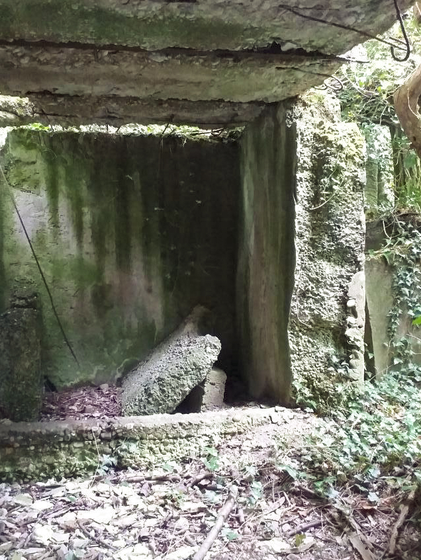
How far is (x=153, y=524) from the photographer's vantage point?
7.34 feet

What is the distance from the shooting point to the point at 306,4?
1.79 m

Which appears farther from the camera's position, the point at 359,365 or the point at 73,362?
the point at 73,362

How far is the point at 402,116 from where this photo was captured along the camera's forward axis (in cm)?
335

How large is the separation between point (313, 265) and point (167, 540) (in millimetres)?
1671

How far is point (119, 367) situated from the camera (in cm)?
396

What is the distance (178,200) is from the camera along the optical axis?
3976mm

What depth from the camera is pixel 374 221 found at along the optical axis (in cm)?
369

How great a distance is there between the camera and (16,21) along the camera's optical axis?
1.87m

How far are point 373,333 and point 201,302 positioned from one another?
138 centimetres

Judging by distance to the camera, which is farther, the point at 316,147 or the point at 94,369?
the point at 94,369

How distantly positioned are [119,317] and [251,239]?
127 centimetres

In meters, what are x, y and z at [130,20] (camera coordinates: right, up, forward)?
(-0.32, 1.02, 1.86)

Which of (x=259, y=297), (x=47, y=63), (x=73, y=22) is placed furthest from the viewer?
(x=259, y=297)

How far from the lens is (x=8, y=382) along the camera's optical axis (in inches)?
123

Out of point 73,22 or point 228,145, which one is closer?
point 73,22

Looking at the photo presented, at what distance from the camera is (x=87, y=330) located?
3.90m

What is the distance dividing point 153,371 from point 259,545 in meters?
1.51

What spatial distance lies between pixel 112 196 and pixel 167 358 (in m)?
1.40

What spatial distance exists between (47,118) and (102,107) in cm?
56

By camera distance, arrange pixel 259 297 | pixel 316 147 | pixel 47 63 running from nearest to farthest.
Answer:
pixel 47 63 → pixel 316 147 → pixel 259 297

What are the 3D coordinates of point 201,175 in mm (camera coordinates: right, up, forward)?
(-76, 877, 4001)

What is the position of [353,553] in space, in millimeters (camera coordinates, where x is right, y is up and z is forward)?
(570, -1097, 1968)
